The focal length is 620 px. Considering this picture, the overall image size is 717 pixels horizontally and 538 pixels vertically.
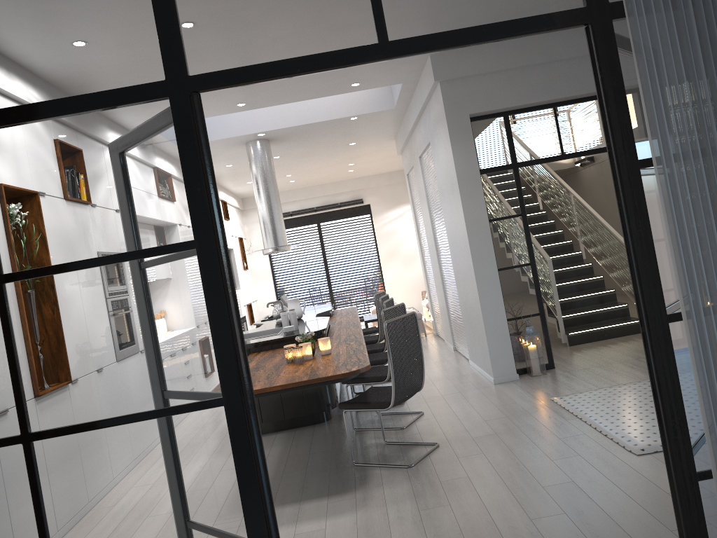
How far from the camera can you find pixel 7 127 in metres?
2.00

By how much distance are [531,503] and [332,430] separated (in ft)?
8.20

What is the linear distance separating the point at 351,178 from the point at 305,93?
7786mm

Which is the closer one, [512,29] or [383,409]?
[512,29]

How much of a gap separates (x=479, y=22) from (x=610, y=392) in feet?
13.1

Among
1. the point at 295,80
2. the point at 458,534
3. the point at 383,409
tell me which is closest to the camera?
the point at 458,534

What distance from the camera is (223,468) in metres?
1.99

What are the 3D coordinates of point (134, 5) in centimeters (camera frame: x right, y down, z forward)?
(-72, -80, 201)

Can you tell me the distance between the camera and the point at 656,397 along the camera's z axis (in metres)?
2.03

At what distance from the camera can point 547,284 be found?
7.64m

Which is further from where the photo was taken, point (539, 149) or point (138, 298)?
point (539, 149)

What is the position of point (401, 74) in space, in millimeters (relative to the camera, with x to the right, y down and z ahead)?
(465, -1921, 6698)

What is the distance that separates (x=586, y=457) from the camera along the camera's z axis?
12.7 ft

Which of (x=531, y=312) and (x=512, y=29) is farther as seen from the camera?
(x=531, y=312)

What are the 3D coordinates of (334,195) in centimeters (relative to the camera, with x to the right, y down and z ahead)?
(-57, -134, 1457)

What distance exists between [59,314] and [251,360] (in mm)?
3328

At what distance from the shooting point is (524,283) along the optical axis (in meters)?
6.41

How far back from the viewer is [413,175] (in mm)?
9661

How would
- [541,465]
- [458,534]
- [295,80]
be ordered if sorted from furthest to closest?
[295,80] → [541,465] → [458,534]

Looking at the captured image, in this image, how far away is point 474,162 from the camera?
6.23 m

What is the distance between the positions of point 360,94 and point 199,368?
6.70 m

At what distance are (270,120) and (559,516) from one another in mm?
6282

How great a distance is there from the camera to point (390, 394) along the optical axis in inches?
181
